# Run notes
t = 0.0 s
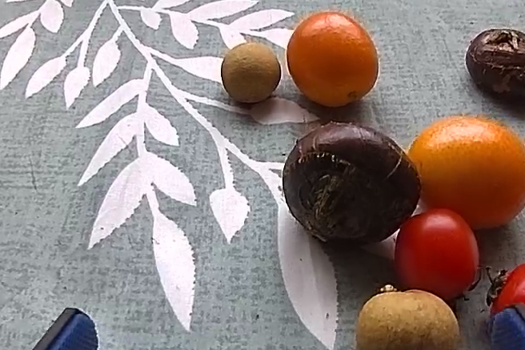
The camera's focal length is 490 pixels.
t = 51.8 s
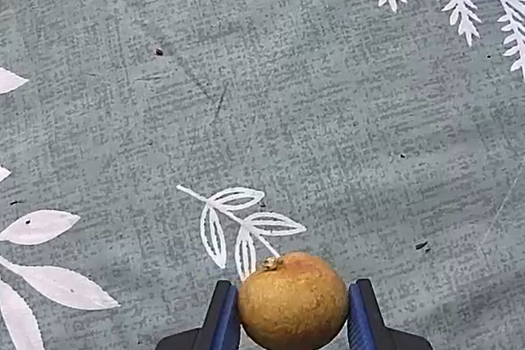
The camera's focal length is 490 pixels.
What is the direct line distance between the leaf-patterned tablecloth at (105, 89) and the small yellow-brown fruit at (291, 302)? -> 15.9 centimeters
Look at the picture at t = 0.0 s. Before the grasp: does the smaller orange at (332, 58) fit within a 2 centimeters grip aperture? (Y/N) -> N
